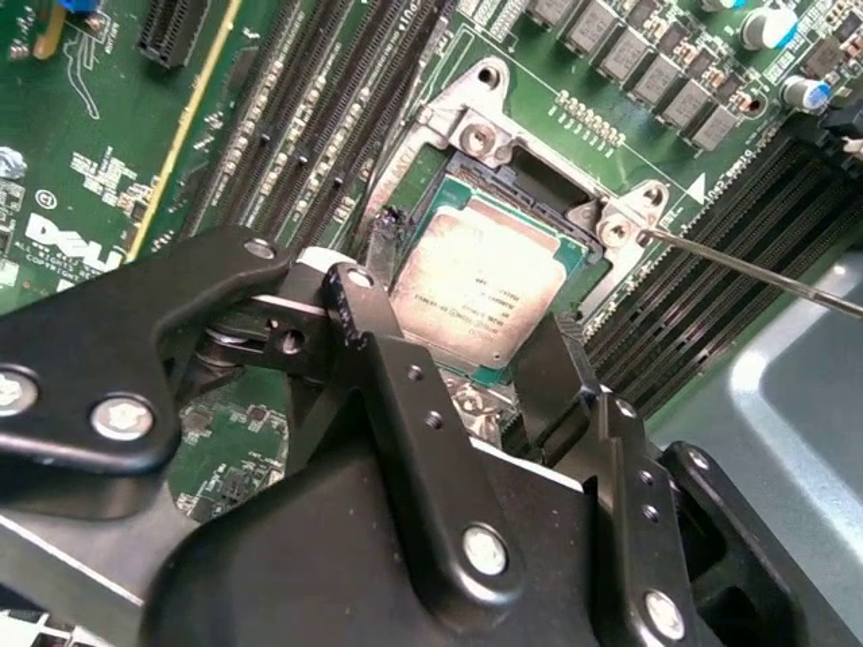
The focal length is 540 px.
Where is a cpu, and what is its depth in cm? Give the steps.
Pixel: (472, 270)
Edge pixels: (438, 348), (512, 227)
Span in the image = sqrt((512 - 438)^2 + (348 - 227)^2) = 142 px
Physical span: about 4.1 cm
Depth = focal length * physical span / span in the image = 540 * 4.1 / 142 = 15.6 cm
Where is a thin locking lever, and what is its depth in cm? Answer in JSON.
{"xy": [755, 270], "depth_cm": 11.3}
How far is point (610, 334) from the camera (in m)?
0.169
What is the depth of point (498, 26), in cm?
12.4
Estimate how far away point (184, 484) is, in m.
0.196
